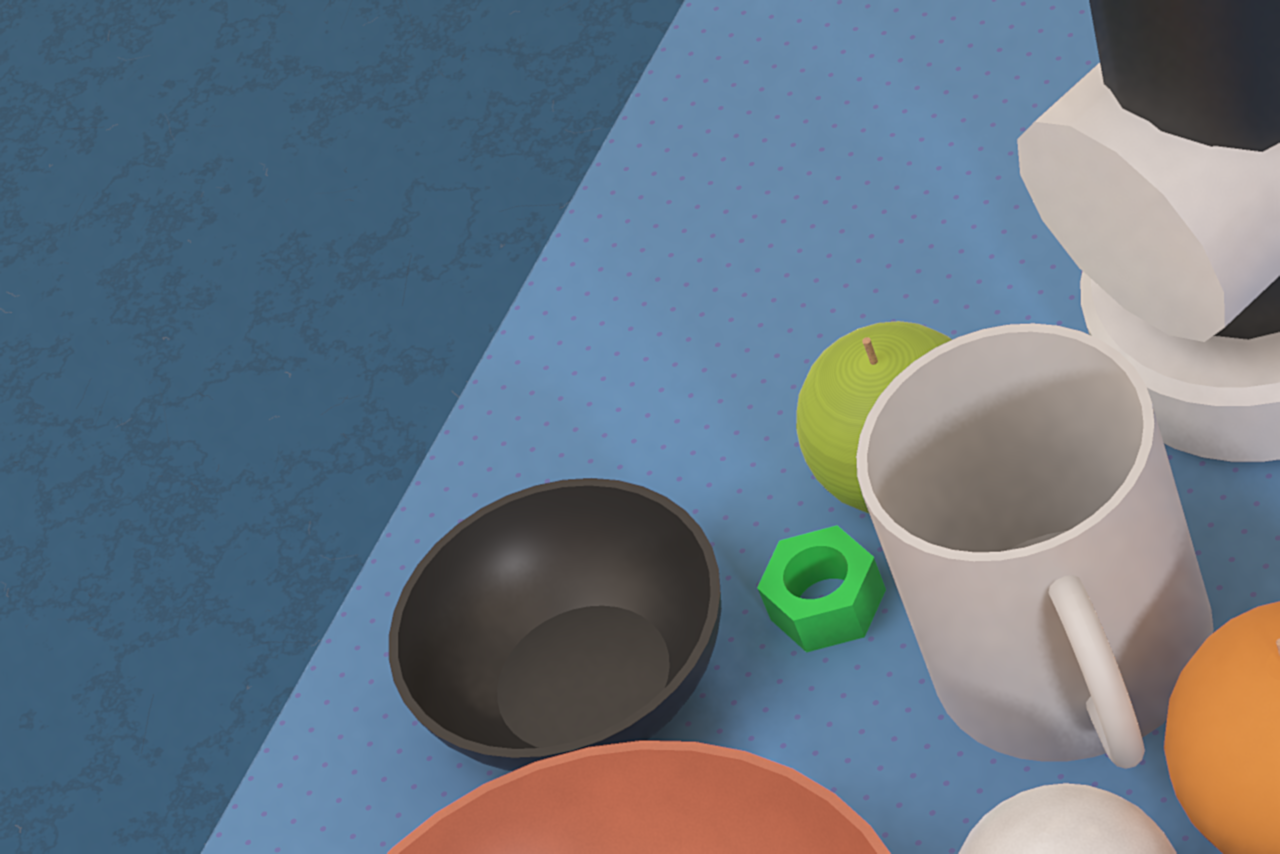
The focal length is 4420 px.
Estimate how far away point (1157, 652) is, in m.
1.279
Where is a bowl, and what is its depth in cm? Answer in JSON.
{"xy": [557, 622], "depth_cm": 138.1}
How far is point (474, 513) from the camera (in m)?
1.374
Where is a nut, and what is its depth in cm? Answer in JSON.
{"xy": [811, 568], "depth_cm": 136.3}
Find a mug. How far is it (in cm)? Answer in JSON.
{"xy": [1023, 477], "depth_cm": 133.0}
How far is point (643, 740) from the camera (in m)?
1.321
